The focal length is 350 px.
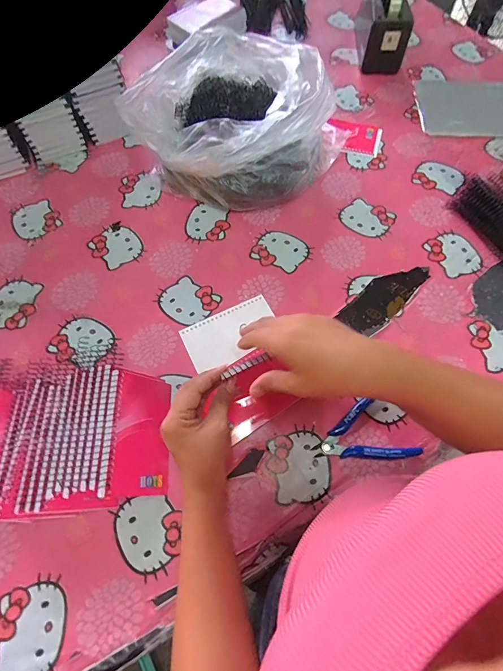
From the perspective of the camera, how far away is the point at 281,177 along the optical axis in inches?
21.14

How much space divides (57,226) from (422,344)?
592mm

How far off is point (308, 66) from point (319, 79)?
0.027 meters

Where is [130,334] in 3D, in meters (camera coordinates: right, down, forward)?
(-0.169, -0.001, 0.490)

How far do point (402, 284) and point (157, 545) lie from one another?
0.467 m

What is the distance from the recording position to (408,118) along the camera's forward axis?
67.8 centimetres

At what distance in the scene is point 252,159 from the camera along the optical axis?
511mm

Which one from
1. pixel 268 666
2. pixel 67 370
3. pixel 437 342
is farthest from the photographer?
pixel 437 342

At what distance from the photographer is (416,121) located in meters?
0.678

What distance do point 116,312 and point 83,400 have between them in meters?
0.159

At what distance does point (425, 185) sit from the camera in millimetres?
603

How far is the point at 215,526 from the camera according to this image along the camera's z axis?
1.017 feet

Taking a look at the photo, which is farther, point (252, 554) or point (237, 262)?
point (237, 262)

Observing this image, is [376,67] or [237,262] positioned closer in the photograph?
[237,262]

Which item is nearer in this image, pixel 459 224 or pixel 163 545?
pixel 163 545

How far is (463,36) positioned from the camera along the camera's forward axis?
0.795 m

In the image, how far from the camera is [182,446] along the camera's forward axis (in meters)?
0.329

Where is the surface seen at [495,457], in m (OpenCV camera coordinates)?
(0.147, 0.074, 0.210)

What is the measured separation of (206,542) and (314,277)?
371mm

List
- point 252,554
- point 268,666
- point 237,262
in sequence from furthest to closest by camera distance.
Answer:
point 237,262 > point 252,554 > point 268,666

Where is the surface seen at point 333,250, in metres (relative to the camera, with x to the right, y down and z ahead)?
(0.129, -0.132, 0.547)

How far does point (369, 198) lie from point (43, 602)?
0.693m

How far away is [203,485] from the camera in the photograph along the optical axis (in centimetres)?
31.9
